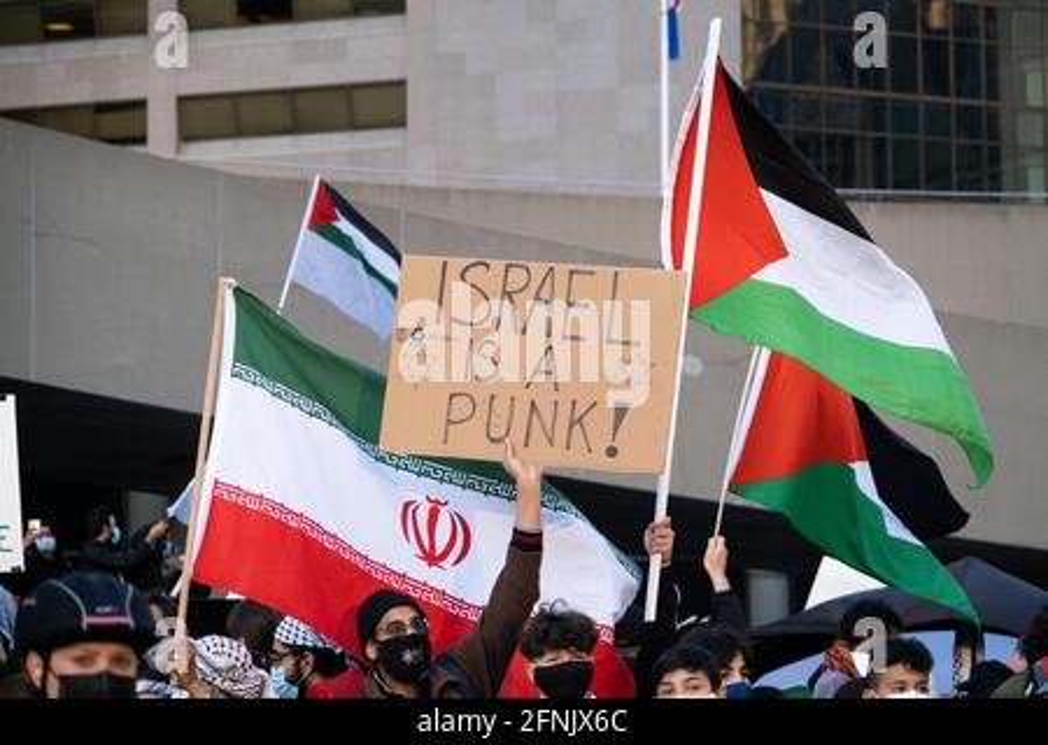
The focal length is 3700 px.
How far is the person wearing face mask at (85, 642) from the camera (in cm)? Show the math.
Endpoints: (15, 636), (156, 636)
True size ≈ 30.8 cm
Size in pixels = 156 − 15 = 141 px
Depth = focal length × true size / size in pixels = 3700 × 30.8 / 141 = 808.2 cm
